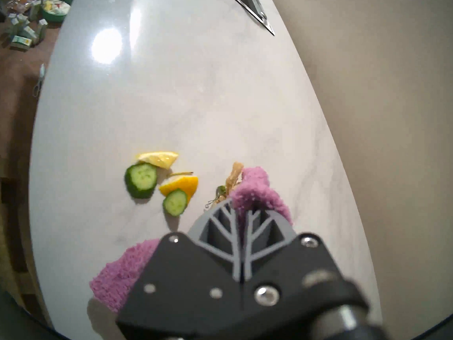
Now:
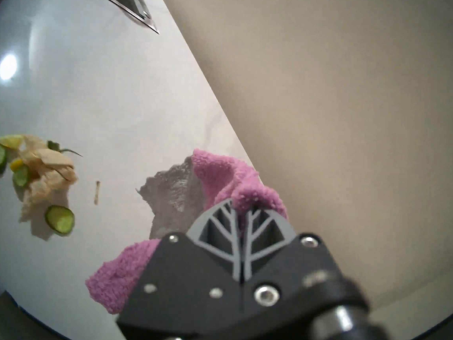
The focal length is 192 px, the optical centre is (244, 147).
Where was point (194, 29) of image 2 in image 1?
[301, 30]
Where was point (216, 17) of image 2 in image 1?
[326, 19]
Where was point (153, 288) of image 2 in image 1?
on the gripper
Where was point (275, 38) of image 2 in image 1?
[392, 47]
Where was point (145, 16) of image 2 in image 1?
[263, 17]
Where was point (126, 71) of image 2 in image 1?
[256, 79]
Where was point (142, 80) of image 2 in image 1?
[268, 88]
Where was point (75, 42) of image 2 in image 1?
[211, 42]
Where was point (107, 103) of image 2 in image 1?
[244, 114]
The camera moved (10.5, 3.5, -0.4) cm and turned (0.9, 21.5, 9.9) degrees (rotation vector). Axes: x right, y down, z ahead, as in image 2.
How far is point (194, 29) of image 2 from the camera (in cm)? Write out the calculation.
In image 1: (301, 30)
Lens distortion: too large to triangulate
Estimated depth ~ 105.9 cm
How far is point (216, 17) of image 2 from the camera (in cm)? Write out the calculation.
In image 1: (326, 19)
Lens distortion: too large to triangulate
Estimated depth ~ 101.4 cm
